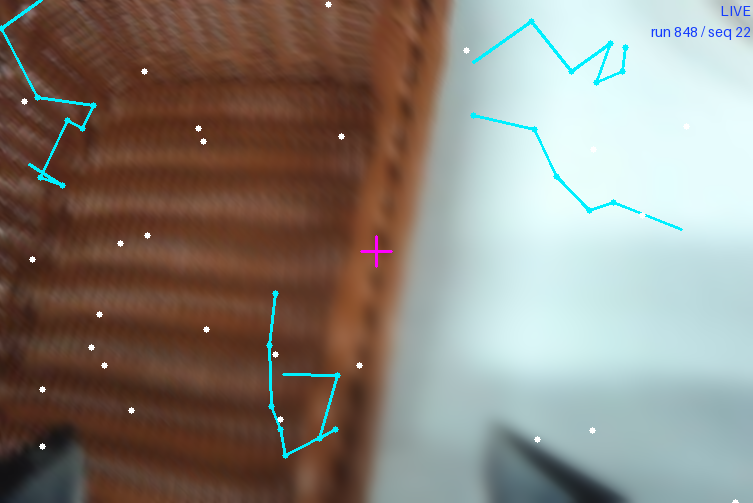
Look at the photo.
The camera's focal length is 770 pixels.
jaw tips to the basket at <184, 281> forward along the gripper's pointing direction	17.3 centimeters
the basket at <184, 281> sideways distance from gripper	Left 3.9 centimeters
